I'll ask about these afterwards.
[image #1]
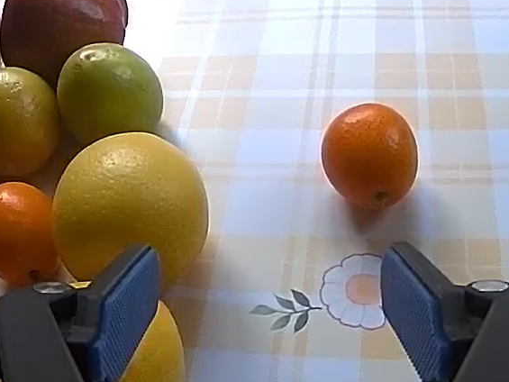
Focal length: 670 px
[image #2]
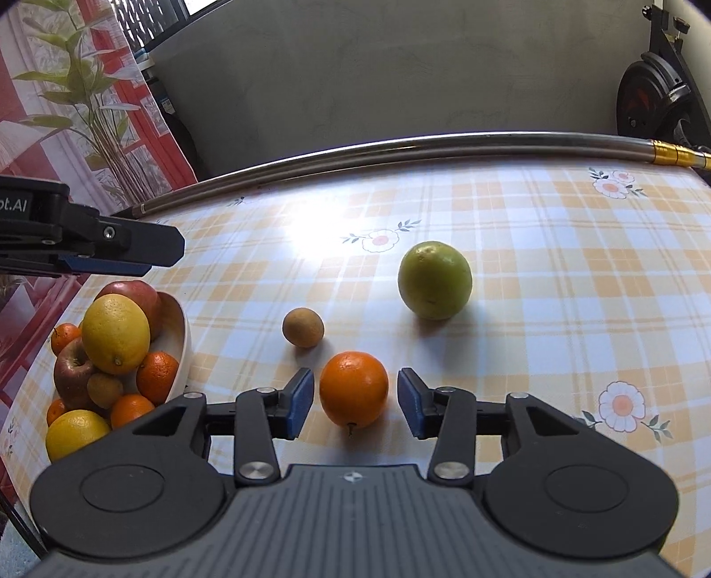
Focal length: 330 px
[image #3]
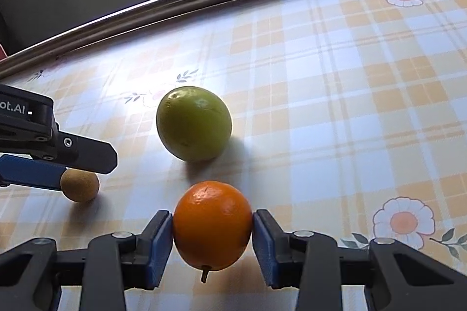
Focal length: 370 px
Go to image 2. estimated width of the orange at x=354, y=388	0.032 metres
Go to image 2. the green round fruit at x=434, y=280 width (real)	0.047 metres
